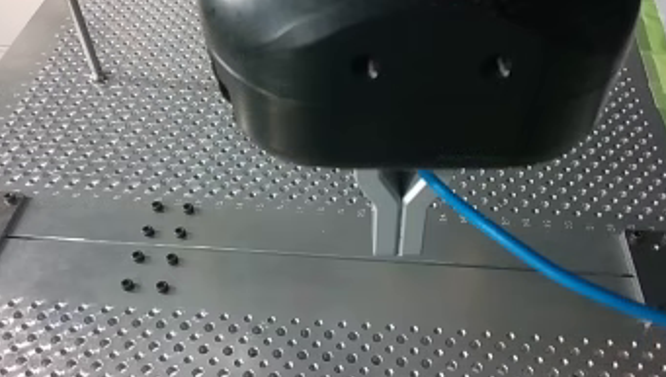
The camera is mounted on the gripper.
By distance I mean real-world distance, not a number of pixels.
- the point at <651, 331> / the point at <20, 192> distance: 23.4 in
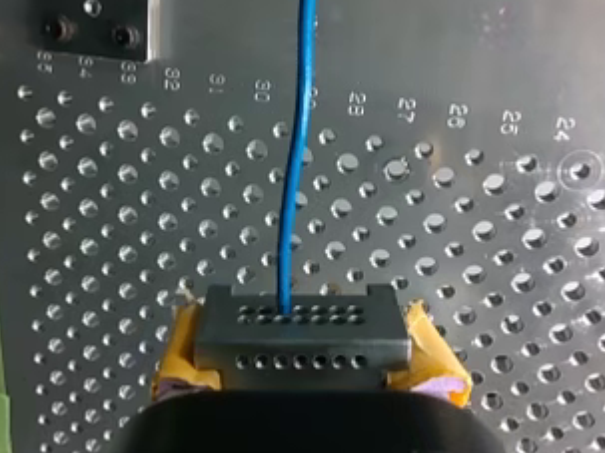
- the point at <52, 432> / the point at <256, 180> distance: 7.7 in
